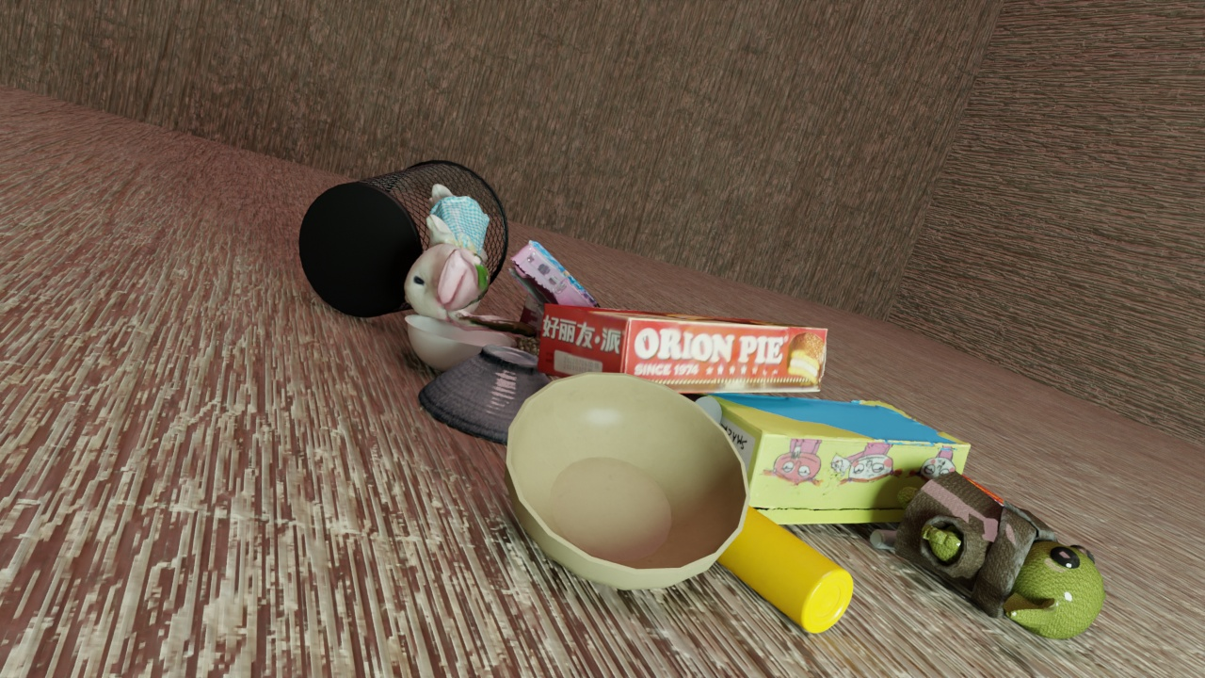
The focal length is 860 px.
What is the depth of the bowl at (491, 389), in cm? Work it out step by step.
Edge pixels: (513, 347), (456, 429)
True size ~ 8.6 cm
Apparent size = sqrt((513 - 456)**2 + (429 - 347)**2) = 100 px
Distance = focal length * true size / apparent size = 860 * 8.6 / 100 = 74.0 cm
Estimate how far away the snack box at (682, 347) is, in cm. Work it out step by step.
Edge pixels: (539, 341), (825, 365)
True size ~ 24.4 cm
Apparent size = sqrt((825 - 539)**2 + (365 - 341)**2) = 287 px
Distance = focal length * true size / apparent size = 860 * 24.4 / 287 = 73.1 cm
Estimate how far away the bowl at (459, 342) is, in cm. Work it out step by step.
Edge pixels: (403, 318), (514, 343)
True size ~ 11.0 cm
Apparent size = sqrt((514 - 403)**2 + (343 - 318)**2) = 114 px
Distance = focal length * true size / apparent size = 860 * 11.0 / 114 = 83.0 cm
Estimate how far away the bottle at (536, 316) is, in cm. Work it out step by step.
Edge pixels: (534, 281), (534, 355)
True size ~ 8.1 cm
Apparent size = 355 - 281 = 74 px
Distance = focal length * true size / apparent size = 860 * 8.1 / 74 = 94.1 cm
